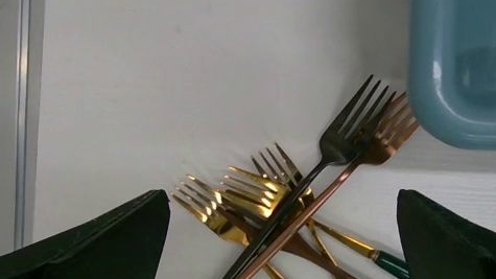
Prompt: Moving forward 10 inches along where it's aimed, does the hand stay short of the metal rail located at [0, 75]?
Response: no

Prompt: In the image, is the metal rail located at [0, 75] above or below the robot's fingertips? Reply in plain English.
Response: The metal rail located at [0, 75] appears above the robot's fingertips in the image.

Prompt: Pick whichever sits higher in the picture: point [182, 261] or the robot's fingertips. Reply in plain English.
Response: In the picture, the robot's fingertips appear higher than point [182, 261].

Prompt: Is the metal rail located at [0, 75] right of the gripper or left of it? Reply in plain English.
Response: Compared with the jaws, the metal rail located at [0, 75] is off to the left.

